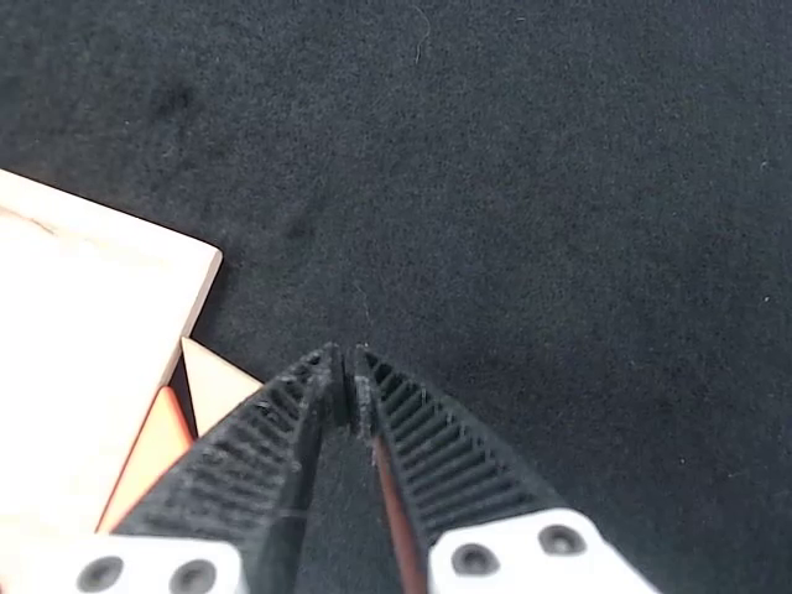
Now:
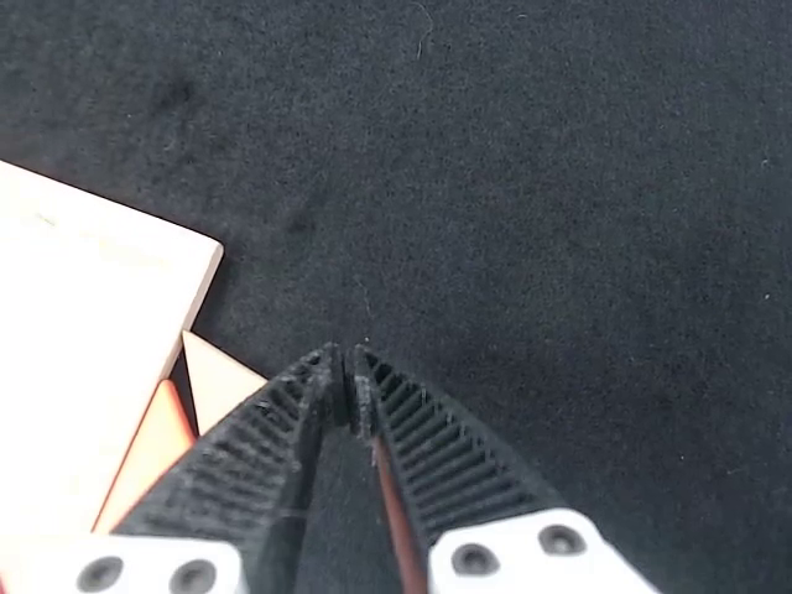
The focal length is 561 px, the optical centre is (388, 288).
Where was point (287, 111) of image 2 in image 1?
[285, 117]
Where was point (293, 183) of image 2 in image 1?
[292, 189]
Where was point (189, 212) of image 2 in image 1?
[188, 218]
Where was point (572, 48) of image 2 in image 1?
[570, 52]
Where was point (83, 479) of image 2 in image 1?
[83, 487]
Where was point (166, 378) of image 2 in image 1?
[166, 384]
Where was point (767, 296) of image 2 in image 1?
[767, 298]
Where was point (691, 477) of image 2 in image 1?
[691, 480]
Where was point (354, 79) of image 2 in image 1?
[352, 84]
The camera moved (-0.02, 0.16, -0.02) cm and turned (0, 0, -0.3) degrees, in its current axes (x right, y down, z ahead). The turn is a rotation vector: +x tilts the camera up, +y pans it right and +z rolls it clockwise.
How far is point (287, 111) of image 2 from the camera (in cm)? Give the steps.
Same point in image 1: (285, 117)
Lens distortion: small
With the camera's turn undone = (285, 117) rotated by (0, 0, 0.3) degrees = (286, 116)
Parallax in y = 116 - 111 = 5 px, too small to triangulate
Depth by eye ≈ 18.2 cm
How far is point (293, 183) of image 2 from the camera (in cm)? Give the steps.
Same point in image 1: (292, 189)
Lens distortion: small
With the camera's turn undone = (292, 189) rotated by (0, 0, 0.3) degrees = (293, 188)
Parallax in y = 188 - 183 = 5 px, too small to triangulate
Depth by eye ≈ 17.8 cm
